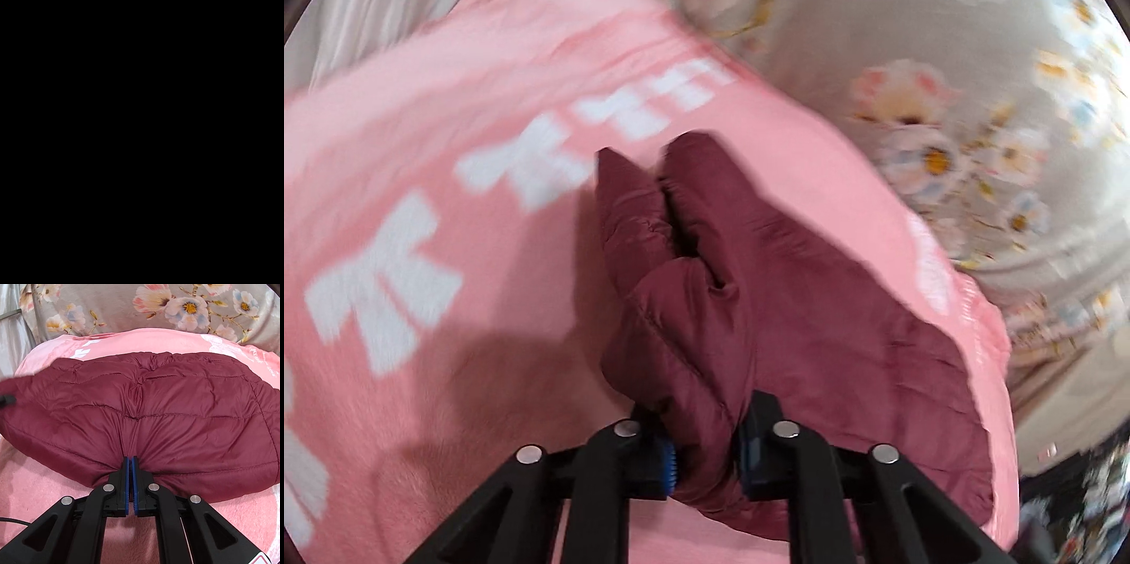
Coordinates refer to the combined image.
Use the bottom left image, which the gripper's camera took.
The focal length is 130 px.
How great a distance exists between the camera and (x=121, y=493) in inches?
2.85

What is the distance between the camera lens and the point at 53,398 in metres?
0.17

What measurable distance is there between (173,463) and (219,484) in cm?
4.4

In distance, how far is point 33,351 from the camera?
0.50 m

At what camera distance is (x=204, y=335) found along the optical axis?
497mm

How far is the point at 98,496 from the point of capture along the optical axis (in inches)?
2.51

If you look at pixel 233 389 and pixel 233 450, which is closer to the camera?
pixel 233 450

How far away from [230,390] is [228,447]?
0.09m

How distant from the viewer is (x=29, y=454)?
12.1 cm

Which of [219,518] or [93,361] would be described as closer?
[219,518]

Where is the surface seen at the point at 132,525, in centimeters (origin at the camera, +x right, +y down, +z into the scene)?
(-0.5, 8.6, 9.0)

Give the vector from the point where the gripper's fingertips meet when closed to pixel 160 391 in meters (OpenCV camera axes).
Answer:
(0.033, -0.079, 0.027)

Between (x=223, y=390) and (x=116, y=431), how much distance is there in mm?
142

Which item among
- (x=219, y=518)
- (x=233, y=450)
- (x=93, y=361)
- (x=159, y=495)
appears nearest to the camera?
(x=219, y=518)

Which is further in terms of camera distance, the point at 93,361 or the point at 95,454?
the point at 93,361

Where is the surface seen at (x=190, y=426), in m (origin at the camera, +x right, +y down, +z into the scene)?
(0.049, 0.002, 0.122)

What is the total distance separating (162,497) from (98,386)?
6.00 inches

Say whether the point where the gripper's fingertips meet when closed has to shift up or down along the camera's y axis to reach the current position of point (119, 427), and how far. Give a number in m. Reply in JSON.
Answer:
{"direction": "up", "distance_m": 0.038}

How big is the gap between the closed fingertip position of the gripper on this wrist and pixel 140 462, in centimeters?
1.9

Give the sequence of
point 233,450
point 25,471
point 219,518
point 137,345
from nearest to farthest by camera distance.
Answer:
point 219,518, point 233,450, point 25,471, point 137,345

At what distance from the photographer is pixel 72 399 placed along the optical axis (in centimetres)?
15.9

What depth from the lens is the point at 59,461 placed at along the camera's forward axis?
0.11 meters

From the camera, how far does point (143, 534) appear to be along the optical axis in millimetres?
83

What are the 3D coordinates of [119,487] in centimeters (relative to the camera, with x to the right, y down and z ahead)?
(-1.2, 4.0, 7.8)

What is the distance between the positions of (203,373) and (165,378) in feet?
0.20

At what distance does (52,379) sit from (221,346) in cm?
60.8

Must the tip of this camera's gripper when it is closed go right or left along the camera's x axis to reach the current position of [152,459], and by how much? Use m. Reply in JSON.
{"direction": "right", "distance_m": 0.020}
